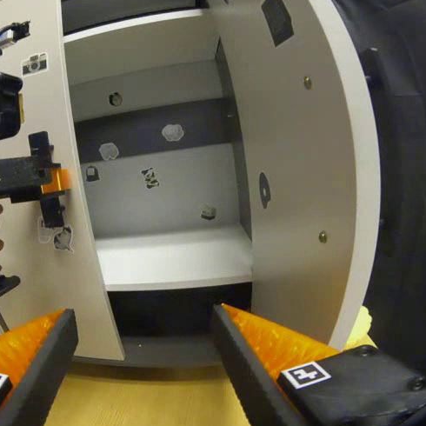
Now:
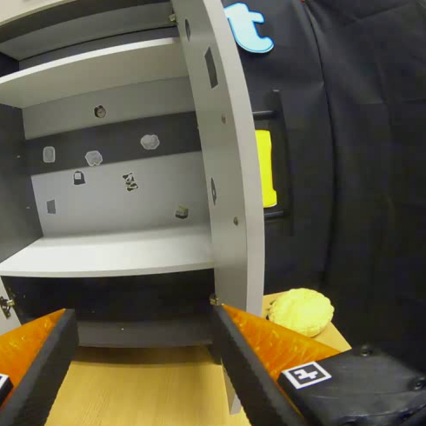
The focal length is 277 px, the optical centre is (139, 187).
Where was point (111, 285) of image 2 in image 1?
[128, 293]
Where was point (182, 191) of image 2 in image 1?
[209, 189]
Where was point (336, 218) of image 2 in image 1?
hidden
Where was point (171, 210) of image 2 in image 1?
[197, 211]
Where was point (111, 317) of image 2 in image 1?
[128, 331]
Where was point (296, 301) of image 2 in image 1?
hidden
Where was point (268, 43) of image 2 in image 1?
hidden
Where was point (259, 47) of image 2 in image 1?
hidden
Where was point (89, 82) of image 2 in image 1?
[102, 64]
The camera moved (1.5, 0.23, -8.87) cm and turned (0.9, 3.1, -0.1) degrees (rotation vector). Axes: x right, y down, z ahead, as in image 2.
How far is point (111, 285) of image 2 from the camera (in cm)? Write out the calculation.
In image 1: (128, 293)
Lens distortion: too large to triangulate
Estimated depth ≈ 78.1 cm
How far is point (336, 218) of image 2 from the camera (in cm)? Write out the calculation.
In image 1: hidden, so can't triangulate
Estimated depth ≈ 88.5 cm
